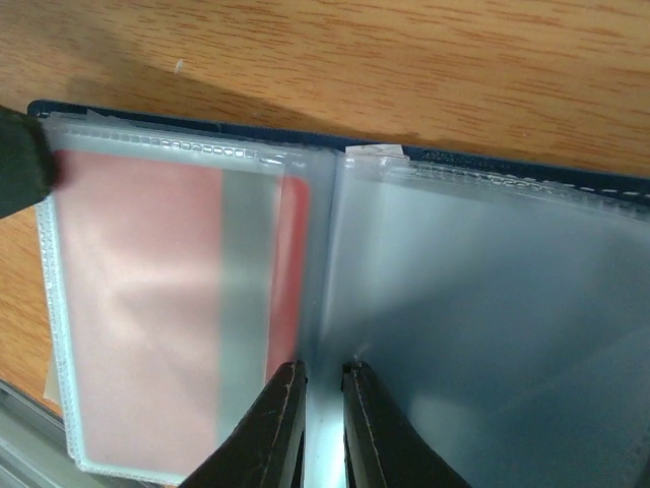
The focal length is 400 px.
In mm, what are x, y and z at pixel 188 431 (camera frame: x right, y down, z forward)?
(-34, 48, 101)

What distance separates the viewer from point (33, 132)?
7.7 centimetres

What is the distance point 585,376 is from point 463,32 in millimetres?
67

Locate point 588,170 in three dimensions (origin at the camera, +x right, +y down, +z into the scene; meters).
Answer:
(0.046, -0.012, 0.068)

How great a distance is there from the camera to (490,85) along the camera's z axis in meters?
0.07

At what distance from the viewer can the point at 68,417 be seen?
10.5cm

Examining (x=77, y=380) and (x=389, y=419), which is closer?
(x=389, y=419)

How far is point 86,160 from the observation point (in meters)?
0.08

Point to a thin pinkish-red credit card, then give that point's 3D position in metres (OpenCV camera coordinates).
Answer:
(152, 305), at (-0.039, 0.015, 0.093)

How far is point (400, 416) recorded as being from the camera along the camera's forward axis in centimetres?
6.6

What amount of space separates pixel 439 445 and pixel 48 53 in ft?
0.47

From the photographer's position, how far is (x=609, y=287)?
68mm

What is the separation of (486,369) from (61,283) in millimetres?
97

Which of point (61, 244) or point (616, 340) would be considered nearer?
point (616, 340)

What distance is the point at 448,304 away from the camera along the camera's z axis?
0.257 ft

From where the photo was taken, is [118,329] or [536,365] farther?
[118,329]

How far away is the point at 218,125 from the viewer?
95 millimetres
